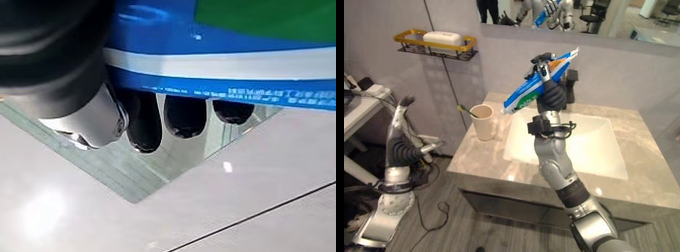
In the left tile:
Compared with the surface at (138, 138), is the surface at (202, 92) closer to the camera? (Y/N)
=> Y.
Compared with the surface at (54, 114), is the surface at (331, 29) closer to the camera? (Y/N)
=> Y.
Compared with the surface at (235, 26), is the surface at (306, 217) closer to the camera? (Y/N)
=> N.
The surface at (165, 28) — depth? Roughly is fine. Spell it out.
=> Three inches.
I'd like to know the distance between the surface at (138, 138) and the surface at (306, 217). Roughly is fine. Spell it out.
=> Twenty-two inches.
